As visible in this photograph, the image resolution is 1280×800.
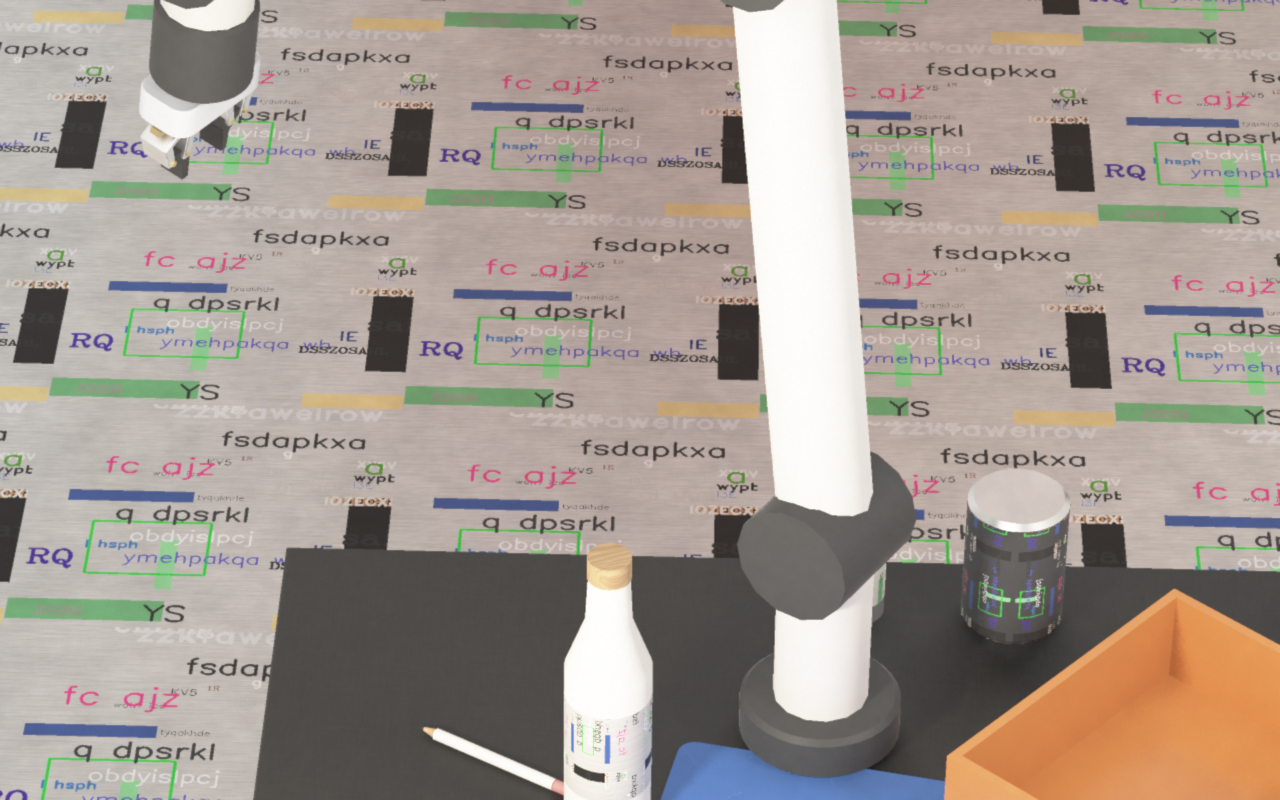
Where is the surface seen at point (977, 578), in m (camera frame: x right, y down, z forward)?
(0.244, 0.129, 3.659)

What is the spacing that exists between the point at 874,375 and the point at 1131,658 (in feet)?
4.60

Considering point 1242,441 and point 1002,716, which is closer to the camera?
point 1002,716

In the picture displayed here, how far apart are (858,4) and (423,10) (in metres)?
0.47

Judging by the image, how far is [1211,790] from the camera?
3.55m

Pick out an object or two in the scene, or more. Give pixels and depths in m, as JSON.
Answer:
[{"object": "can", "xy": [1015, 556], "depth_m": 3.631}]

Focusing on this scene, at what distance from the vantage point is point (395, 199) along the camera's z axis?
521.7 cm

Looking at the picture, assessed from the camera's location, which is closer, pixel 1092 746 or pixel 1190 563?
pixel 1092 746

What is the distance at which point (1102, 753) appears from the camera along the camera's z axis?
11.736ft

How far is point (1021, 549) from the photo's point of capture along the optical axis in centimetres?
362.7

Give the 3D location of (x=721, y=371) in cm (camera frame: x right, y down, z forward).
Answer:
(8.0, -2.8, 497.9)

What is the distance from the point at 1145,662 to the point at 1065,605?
12.3 centimetres

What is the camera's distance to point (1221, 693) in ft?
11.87

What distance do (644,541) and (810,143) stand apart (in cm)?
149.8

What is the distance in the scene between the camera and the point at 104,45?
545.0 cm

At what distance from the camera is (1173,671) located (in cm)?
364.4

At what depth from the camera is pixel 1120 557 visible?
4746 mm

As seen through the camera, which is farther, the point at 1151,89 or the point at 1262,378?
the point at 1151,89
